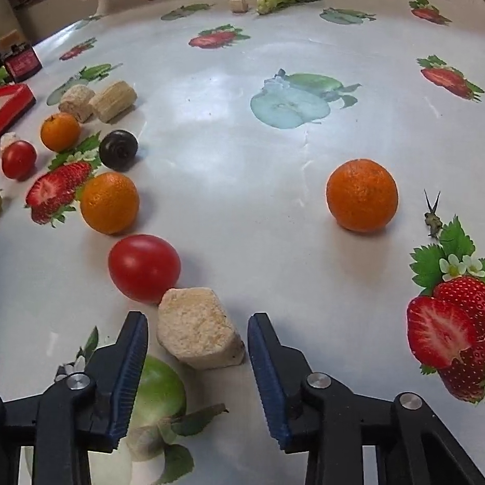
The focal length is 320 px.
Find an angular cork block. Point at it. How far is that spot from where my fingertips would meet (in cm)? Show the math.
Where the fingertips would meet: pixel (198, 327), depth ≈ 12.9 cm
Angular cork block: pixel (198, 334), depth ≈ 11.1 cm
Forward = object depth - fingertip depth = 11.1 - 12.9 = -1.8 cm
Right of the fingertips ≈ 0.0 cm
Down from the fingertips ≈ -0.2 cm
Total distance = sqrt(forward^2 + right^2 + down^2) = sqrt((-1.8)^2 + 0.0^2 + (-0.2)^2) = 1.8 cm
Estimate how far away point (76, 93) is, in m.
0.250
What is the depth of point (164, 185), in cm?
19.4
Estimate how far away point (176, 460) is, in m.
0.106
